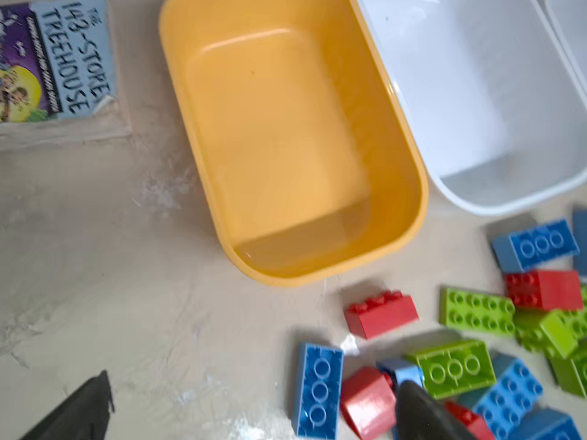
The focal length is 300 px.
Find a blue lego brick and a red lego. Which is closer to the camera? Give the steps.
Blue lego brick: pixel (524, 249), depth ≈ 28.0 cm
Red lego: pixel (385, 310), depth ≈ 24.4 cm
Comparison: 24.4 < 28.0
Closer to the camera: red lego
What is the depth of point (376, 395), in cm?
23.3
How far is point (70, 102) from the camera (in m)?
0.25
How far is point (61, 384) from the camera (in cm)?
24.1
